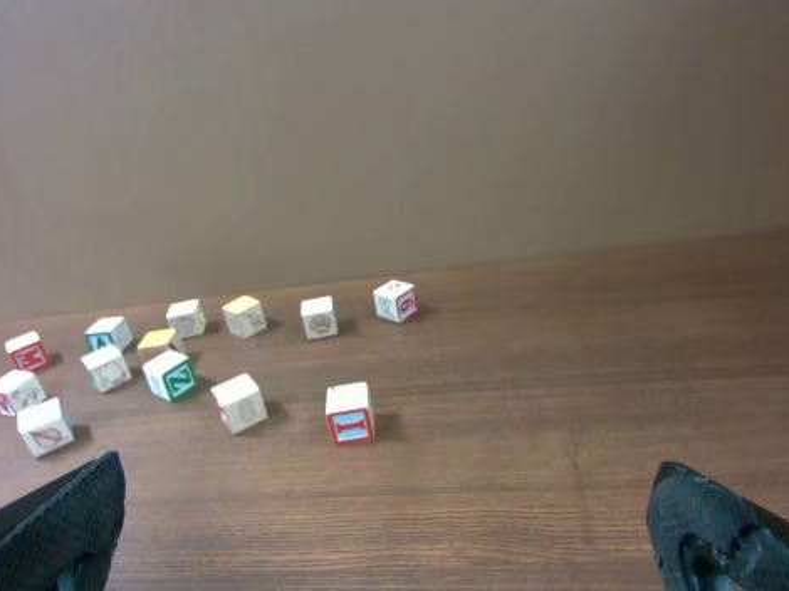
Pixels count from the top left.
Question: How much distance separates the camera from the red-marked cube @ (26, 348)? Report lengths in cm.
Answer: Looks like 55.5 cm.

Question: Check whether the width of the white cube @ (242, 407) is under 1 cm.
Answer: no

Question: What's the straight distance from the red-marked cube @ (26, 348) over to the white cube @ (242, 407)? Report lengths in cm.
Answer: Best guess: 30.0 cm.

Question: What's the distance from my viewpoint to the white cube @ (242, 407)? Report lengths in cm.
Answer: The camera is 41.1 cm from the white cube @ (242, 407).

